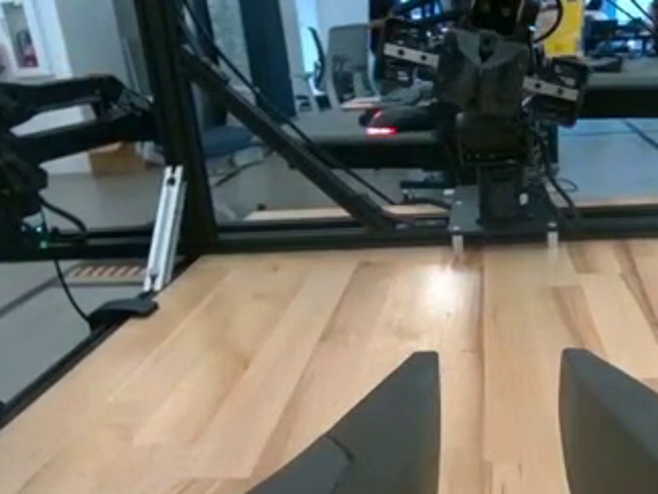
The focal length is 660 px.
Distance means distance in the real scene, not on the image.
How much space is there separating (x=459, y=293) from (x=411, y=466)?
56.2 centimetres

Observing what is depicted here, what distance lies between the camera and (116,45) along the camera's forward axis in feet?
17.816

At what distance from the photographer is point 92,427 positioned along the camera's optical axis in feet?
1.576

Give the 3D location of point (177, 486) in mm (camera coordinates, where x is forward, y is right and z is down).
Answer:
(403, -87, 141)

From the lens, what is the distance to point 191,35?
2.503 feet

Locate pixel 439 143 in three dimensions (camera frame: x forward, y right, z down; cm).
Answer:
(112.0, 19.2, -17.7)

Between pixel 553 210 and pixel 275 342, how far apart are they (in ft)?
1.200

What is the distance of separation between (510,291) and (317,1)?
4947 mm

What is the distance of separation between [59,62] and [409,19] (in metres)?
4.898

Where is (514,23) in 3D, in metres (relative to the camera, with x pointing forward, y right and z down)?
(0.562, 0.163, -0.195)

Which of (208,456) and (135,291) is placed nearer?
(208,456)

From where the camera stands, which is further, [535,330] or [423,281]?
[423,281]

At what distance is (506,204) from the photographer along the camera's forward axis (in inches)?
28.93

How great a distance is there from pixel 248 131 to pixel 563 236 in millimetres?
377

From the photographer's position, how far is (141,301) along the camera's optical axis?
2.239 feet

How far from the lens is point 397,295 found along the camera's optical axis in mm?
635

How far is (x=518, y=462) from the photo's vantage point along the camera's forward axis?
1.228 ft

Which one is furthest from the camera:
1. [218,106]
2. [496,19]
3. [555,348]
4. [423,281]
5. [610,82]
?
[610,82]

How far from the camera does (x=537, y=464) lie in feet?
1.213

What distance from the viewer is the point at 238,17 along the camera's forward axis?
5203mm

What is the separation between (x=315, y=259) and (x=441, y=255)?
0.469ft

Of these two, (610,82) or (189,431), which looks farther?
(610,82)

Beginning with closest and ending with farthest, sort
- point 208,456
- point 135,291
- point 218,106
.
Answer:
point 208,456 → point 135,291 → point 218,106
